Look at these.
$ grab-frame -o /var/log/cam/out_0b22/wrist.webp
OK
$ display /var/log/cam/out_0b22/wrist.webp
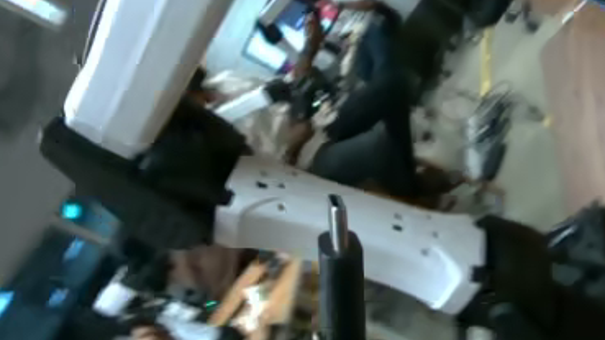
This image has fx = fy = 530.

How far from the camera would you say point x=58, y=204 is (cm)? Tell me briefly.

Somewhere near 433.7 centimetres.

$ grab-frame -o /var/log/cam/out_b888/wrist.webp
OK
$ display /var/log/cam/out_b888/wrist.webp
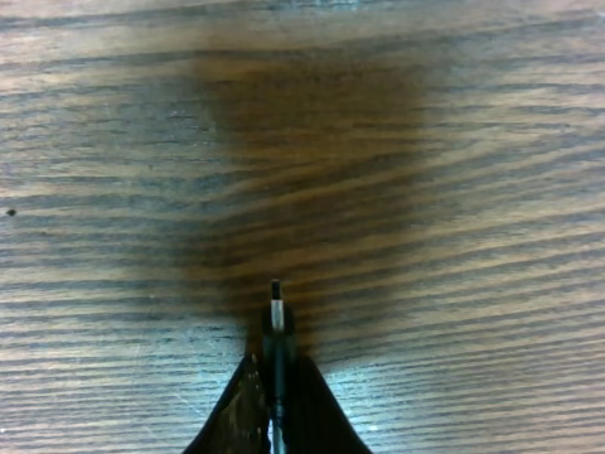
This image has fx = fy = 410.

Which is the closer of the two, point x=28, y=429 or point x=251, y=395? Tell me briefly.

Point x=251, y=395 sits closer.

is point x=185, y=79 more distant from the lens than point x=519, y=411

no

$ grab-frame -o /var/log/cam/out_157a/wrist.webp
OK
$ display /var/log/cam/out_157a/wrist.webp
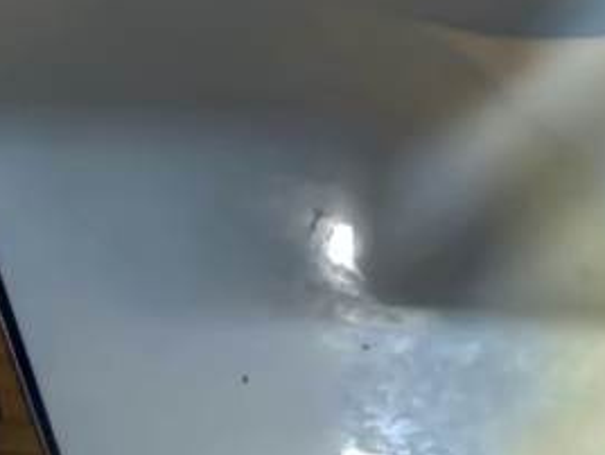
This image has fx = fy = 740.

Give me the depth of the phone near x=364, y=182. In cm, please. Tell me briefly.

Its depth is about 6.5 centimetres.

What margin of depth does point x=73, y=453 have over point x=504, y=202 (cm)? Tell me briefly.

I'd say 2.7 centimetres.

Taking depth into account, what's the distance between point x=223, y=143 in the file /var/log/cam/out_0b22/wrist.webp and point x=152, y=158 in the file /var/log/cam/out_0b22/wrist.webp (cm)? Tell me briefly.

My estimate is 5.6 centimetres.

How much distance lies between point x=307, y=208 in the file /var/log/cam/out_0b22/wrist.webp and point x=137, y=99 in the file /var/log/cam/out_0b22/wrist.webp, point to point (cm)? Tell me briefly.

Looks like 13.8 centimetres.

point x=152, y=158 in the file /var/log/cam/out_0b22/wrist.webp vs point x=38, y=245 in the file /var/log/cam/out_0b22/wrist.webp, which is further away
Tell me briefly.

I'd go with point x=38, y=245 in the file /var/log/cam/out_0b22/wrist.webp.

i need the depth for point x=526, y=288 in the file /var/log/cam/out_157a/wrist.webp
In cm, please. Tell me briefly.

Depth: 7.0 centimetres.

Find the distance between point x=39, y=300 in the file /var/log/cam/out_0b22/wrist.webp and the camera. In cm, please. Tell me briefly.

I'd estimate 416.0 centimetres.

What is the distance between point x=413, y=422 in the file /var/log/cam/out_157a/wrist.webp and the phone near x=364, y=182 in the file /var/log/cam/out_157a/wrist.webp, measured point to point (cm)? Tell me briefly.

Roughly 3.2 centimetres.

